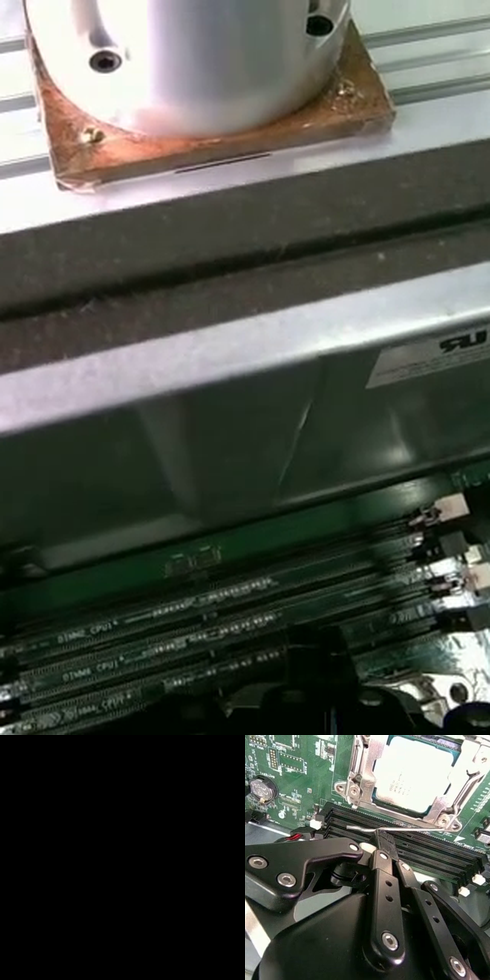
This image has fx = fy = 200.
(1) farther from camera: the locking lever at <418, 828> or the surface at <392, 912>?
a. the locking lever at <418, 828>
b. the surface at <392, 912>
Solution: a
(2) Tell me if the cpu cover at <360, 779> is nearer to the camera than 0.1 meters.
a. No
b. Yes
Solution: a
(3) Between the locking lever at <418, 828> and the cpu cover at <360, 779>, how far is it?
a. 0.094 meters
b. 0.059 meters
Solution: b
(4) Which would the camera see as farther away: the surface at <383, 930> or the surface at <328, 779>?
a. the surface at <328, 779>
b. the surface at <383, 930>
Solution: a
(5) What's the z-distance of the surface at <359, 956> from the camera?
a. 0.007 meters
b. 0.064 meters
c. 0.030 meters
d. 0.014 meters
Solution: b
